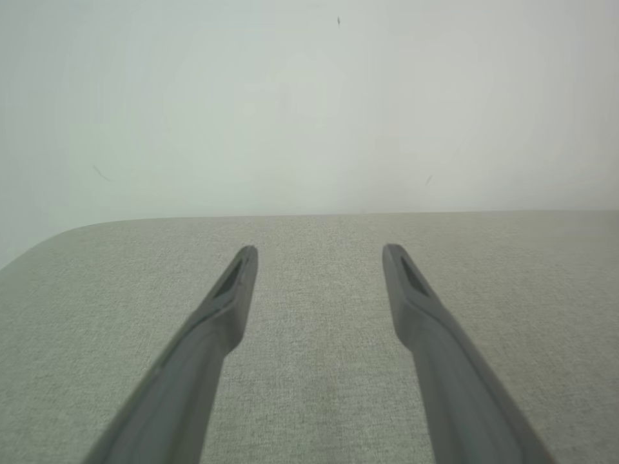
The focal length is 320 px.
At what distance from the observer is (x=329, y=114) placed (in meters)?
0.531

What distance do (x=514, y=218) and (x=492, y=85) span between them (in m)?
0.256

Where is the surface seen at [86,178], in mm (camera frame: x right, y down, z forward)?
(-387, -94, 545)

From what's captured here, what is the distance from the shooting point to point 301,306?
0.255 m

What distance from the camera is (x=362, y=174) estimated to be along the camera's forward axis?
0.580 meters

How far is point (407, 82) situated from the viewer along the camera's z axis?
519 millimetres

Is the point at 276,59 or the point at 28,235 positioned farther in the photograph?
the point at 28,235

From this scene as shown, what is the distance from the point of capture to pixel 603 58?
0.517 meters

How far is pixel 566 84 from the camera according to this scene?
21.00 inches

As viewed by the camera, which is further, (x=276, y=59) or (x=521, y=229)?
(x=276, y=59)

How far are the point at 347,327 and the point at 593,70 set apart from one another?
2.170 feet

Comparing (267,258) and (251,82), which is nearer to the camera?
(267,258)

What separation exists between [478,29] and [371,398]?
1.877 feet

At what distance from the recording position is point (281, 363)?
0.209 m

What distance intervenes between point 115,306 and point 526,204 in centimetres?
72.6

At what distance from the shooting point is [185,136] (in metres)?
0.529

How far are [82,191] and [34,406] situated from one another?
1.539ft

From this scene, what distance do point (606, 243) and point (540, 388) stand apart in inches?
10.89

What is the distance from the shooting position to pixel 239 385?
195 mm

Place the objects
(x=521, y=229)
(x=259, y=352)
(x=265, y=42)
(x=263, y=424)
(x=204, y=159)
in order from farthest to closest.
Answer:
(x=204, y=159), (x=265, y=42), (x=521, y=229), (x=259, y=352), (x=263, y=424)

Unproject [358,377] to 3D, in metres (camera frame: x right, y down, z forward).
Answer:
(0.032, 0.095, 0.198)

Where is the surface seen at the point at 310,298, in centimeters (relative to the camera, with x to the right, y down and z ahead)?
(0.1, 5.6, 26.3)

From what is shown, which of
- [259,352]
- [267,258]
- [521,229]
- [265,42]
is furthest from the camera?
[265,42]
